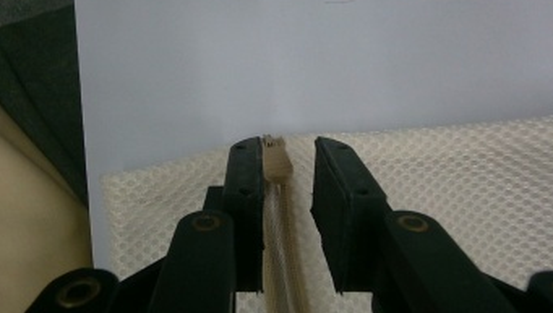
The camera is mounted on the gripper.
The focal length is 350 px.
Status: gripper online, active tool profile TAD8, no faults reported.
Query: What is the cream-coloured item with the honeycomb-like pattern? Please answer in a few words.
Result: A piece of mesh fabric
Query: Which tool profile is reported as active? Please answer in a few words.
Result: TAD8
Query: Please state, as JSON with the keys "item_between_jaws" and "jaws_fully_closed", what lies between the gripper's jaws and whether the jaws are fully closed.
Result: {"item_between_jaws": "zipper", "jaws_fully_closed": false}
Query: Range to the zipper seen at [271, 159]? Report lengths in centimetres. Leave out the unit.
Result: 12.6
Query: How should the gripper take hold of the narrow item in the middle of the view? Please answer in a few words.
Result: Gently, near its upper end
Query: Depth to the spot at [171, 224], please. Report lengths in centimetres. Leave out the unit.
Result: 13.0
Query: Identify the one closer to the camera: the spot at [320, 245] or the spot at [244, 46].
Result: spot at [320, 245]
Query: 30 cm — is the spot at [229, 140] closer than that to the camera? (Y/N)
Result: Y.
